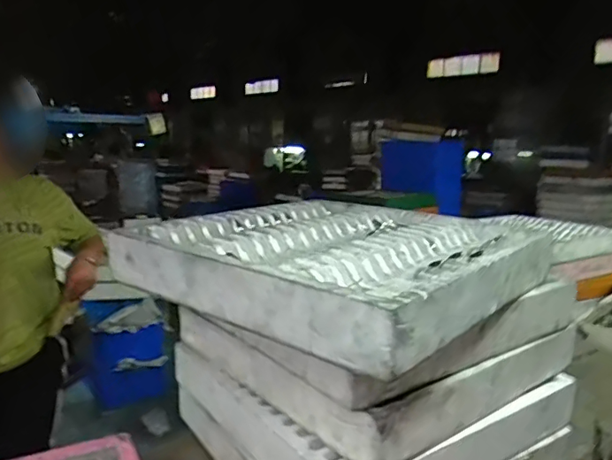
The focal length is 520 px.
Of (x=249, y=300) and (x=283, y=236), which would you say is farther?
(x=283, y=236)

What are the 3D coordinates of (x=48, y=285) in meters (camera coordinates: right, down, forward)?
(-0.763, 0.164, 1.538)

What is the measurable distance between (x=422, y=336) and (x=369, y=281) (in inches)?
5.58

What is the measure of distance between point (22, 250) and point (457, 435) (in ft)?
4.125

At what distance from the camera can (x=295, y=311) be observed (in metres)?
0.593

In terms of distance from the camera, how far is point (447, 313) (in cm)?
61.0

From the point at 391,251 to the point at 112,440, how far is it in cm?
56.7

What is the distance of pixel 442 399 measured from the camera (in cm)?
73.4

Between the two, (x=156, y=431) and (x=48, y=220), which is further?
(x=156, y=431)

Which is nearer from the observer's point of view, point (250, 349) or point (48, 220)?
point (250, 349)

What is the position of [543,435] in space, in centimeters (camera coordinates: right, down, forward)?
(42.3, 36.7, 92.6)

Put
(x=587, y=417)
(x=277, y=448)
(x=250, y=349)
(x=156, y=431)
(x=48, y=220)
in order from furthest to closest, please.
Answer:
(x=156, y=431), (x=48, y=220), (x=587, y=417), (x=250, y=349), (x=277, y=448)

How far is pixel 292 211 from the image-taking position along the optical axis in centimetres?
112.8

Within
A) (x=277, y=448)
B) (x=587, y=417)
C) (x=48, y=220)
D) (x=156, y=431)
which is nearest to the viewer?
(x=277, y=448)

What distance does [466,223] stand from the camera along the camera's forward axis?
98.7 cm

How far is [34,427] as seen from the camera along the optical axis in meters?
1.530

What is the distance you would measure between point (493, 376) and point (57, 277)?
1303 millimetres

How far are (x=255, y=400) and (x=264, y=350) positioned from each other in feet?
0.331

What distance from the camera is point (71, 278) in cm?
148.9

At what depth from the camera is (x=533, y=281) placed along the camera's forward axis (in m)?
0.865

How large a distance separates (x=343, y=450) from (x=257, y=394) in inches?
7.85

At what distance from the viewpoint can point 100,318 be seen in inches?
107.85

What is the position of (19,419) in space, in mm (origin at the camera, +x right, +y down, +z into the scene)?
(-837, 553, 1515)
